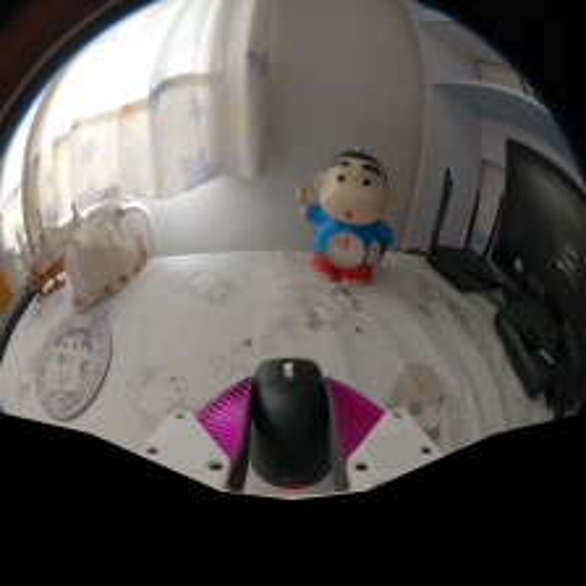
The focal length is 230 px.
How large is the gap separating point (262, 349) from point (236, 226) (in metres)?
0.503

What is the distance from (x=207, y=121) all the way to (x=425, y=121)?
2.041ft

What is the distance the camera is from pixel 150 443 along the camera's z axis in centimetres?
6.4

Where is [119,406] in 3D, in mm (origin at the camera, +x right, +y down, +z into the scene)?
(-210, 138, 184)

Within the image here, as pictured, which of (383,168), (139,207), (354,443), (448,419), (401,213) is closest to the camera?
(354,443)

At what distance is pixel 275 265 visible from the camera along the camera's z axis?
1.404 ft

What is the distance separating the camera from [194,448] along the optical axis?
6.8cm

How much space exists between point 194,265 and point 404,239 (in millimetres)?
659

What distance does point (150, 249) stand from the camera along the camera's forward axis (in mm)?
629

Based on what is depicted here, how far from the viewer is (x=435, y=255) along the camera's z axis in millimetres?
449

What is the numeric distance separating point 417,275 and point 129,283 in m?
0.590

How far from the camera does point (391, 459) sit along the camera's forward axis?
0.203 ft

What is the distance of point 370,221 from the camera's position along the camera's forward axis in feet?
1.011

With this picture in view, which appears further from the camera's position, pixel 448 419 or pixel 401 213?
pixel 401 213

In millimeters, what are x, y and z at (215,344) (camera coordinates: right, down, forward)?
(-101, 67, 281)

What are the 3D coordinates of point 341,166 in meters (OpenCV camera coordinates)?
(0.069, -0.180, 0.287)

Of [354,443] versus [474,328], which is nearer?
[354,443]

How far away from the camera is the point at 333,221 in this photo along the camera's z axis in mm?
342

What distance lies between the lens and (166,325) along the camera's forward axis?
0.297 metres

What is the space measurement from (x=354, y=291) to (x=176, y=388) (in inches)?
12.06

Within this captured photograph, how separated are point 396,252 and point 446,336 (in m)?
0.261

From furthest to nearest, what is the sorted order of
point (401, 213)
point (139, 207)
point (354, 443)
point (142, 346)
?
1. point (401, 213)
2. point (139, 207)
3. point (142, 346)
4. point (354, 443)

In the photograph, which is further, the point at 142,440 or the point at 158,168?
the point at 158,168
